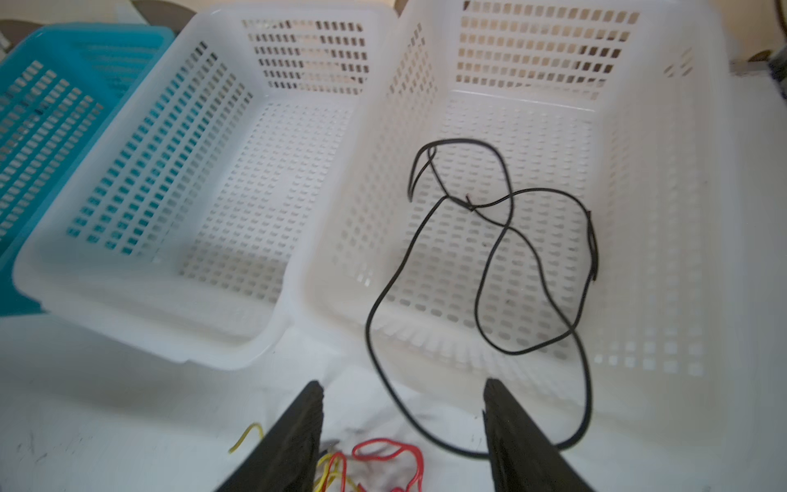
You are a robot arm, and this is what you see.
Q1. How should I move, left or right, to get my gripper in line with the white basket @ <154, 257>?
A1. left

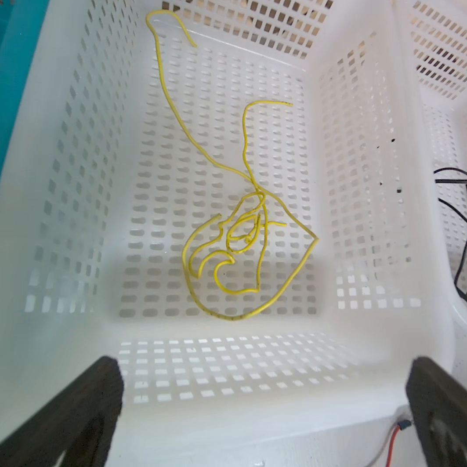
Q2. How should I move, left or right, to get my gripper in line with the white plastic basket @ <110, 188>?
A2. left

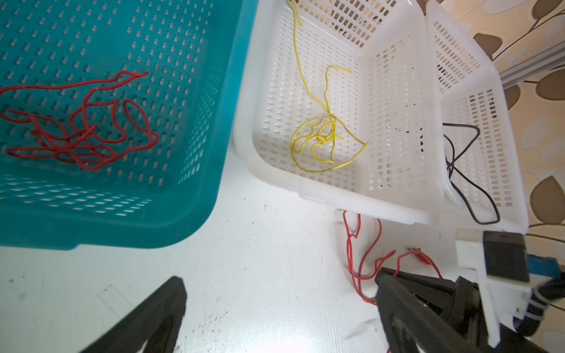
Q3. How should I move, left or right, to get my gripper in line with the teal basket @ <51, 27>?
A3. left

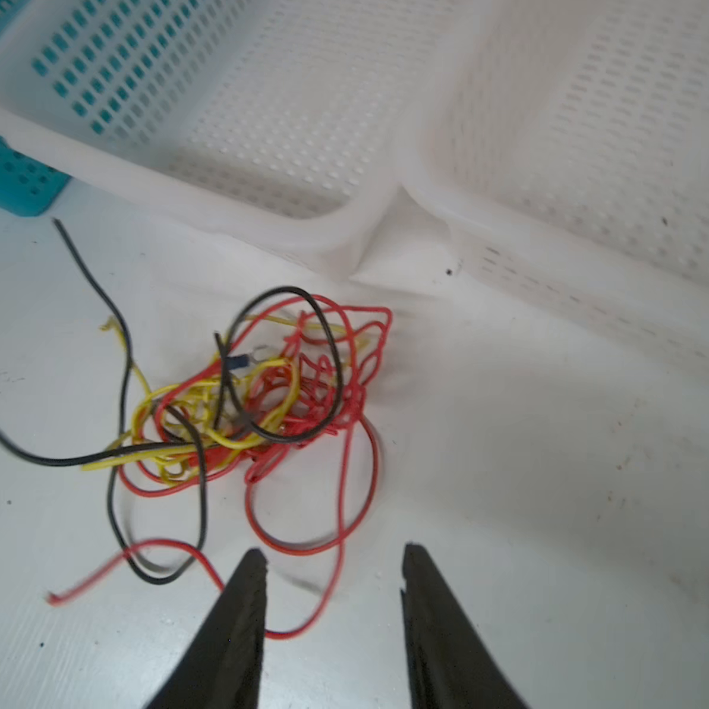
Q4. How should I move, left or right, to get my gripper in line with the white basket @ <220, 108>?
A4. left

